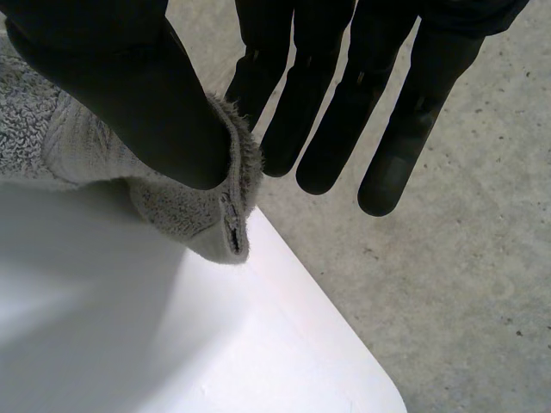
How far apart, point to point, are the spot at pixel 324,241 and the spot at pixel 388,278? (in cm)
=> approximately 12.2 cm
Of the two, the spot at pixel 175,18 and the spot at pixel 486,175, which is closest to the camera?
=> the spot at pixel 486,175
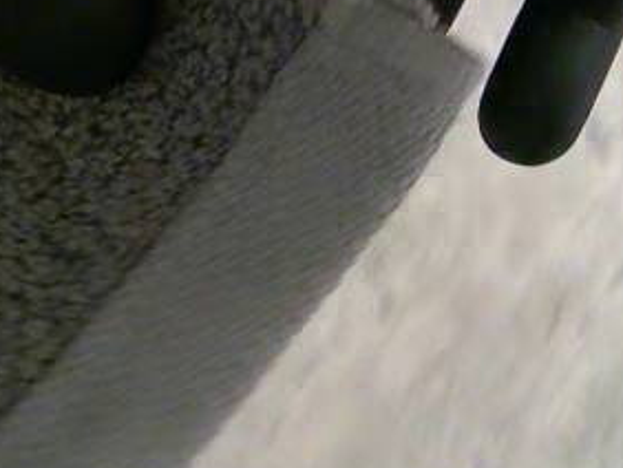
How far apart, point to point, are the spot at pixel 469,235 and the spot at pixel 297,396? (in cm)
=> approximately 14.9 cm
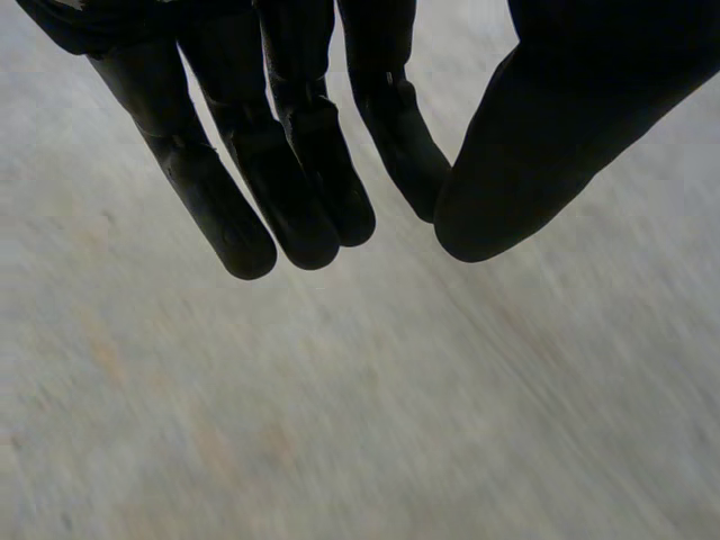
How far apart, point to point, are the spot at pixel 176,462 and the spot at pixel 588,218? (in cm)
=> approximately 54.1 cm
